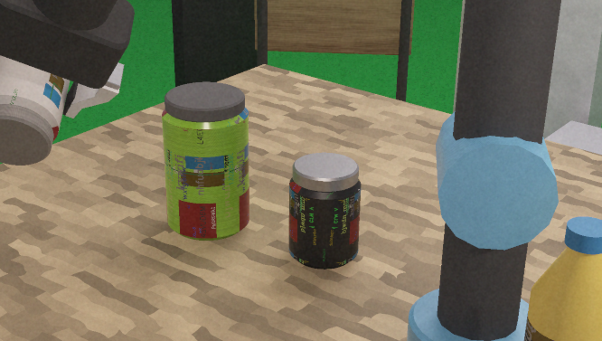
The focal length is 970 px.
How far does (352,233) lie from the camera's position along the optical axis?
95.3 cm

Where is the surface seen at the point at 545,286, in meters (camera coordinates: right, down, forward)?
(0.169, 0.080, 0.666)

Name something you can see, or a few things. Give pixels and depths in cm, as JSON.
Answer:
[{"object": "bottle", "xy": [573, 323], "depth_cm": 64.8}, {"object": "jar", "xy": [17, 112], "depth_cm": 73.1}]

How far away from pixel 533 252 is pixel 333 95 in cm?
49.9

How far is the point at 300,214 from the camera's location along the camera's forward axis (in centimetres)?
94.0

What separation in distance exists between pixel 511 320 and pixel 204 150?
13.71 inches

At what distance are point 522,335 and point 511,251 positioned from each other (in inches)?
3.33

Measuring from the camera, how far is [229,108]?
95.8 cm

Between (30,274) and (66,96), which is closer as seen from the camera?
(66,96)

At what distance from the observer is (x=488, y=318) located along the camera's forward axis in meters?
0.783

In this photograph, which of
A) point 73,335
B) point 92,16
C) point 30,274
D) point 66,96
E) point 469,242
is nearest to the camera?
point 92,16

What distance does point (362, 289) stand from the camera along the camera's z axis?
928mm

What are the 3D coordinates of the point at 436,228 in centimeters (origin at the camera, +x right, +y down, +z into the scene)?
(14.6, 6.3, 104.4)

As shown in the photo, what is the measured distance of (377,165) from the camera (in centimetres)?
119.3

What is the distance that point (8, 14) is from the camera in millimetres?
677

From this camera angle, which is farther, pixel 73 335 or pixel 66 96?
pixel 73 335

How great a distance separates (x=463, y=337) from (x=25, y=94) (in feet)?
1.312

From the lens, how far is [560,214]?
1077 millimetres
